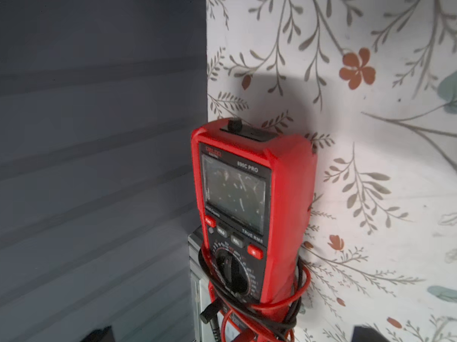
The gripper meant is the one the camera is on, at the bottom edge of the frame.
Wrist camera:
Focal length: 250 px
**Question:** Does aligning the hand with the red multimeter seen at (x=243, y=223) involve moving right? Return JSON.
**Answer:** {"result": true}

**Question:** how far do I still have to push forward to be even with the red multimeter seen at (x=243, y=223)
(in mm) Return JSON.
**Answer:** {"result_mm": 82}

